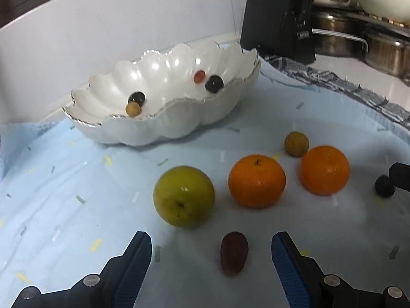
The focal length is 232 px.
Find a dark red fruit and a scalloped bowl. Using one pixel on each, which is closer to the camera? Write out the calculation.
Dark red fruit: at (233, 257), depth: about 14.7 cm
Scalloped bowl: at (176, 123), depth: about 22.0 cm
Depths: 14.7 < 22.0
Closer: dark red fruit
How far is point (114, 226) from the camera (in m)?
0.191
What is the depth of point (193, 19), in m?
0.416
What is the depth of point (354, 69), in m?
0.396
